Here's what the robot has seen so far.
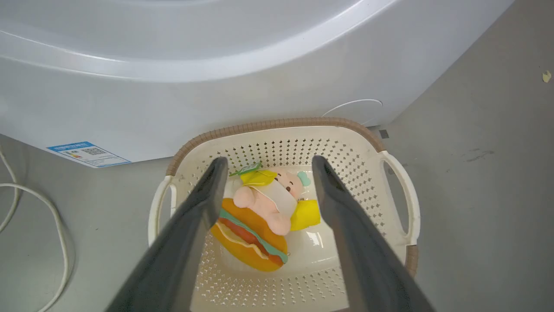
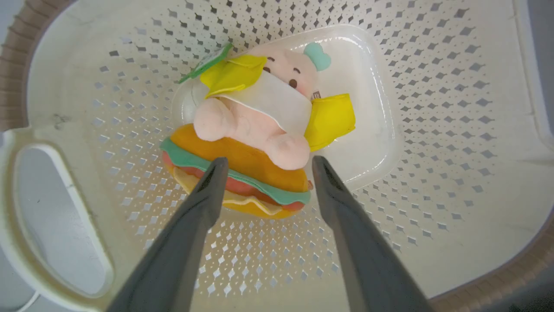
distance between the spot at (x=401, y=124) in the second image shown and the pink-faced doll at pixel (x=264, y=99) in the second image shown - 6.3 in
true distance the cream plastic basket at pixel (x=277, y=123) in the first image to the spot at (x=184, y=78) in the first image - 5.3 in
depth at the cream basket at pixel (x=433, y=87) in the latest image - 7.2 in
